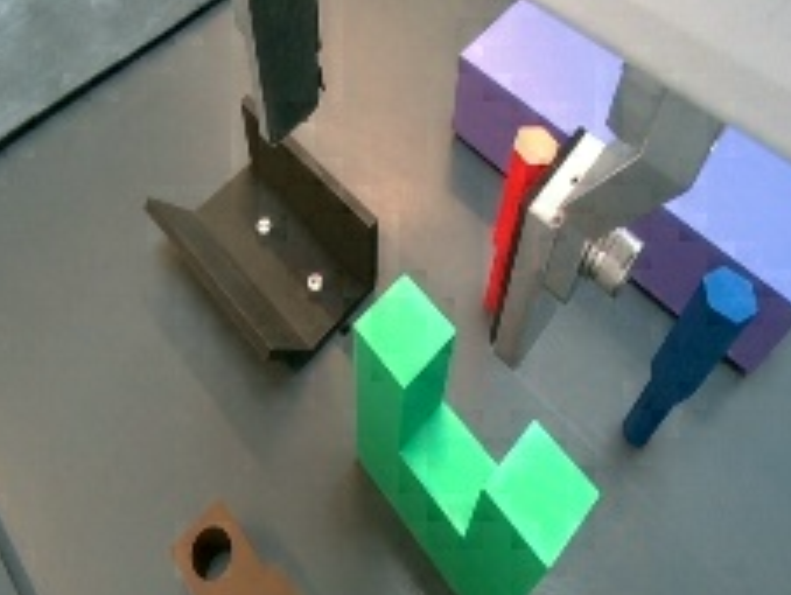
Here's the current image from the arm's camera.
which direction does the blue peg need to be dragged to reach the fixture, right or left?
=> Left.
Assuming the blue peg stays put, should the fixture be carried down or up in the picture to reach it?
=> Down.
